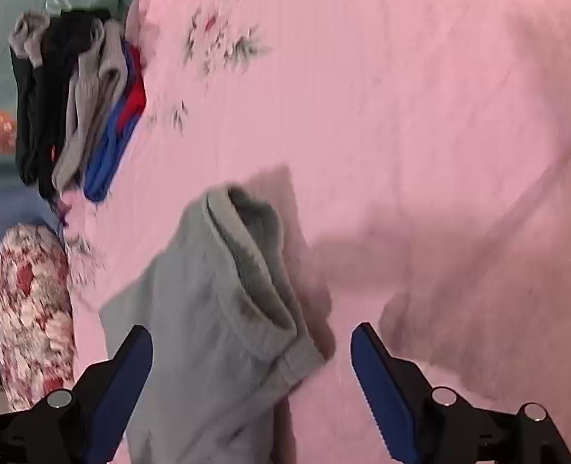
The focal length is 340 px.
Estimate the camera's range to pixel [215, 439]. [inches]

around 6.1 in

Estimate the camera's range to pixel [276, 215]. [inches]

around 6.9 in

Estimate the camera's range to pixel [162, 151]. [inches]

around 13.4 in

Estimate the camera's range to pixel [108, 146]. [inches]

around 16.8 in

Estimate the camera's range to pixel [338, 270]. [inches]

around 5.9 in

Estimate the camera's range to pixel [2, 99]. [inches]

around 18.3 in

